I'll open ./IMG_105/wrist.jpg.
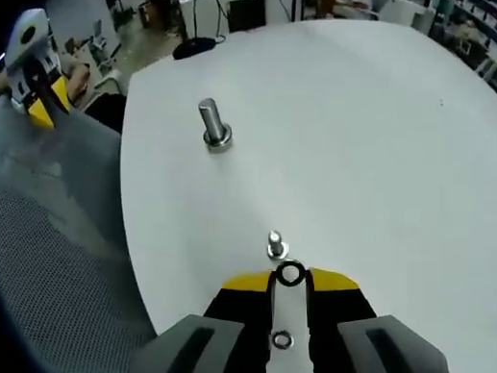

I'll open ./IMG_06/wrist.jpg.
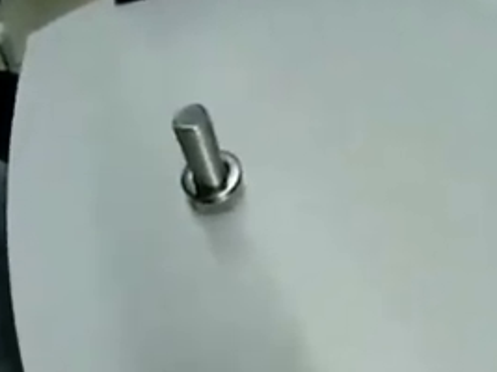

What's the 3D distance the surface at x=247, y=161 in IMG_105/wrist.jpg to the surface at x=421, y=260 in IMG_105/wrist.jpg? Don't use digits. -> Two hundred thirty-nine millimetres.
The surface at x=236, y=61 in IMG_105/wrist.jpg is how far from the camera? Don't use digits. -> Three hundred seventy-four millimetres.
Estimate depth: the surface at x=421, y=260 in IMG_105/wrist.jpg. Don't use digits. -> One hundred fifty-four millimetres.
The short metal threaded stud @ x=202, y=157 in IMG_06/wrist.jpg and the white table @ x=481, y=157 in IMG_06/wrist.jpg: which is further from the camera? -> The white table.
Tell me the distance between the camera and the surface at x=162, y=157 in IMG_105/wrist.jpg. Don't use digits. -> Two hundred sixty-eight millimetres.
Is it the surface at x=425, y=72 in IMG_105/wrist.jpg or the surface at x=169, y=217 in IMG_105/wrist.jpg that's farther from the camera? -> The surface at x=425, y=72 in IMG_105/wrist.jpg.
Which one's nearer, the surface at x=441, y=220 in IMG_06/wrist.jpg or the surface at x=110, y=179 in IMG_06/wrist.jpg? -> The surface at x=441, y=220 in IMG_06/wrist.jpg.
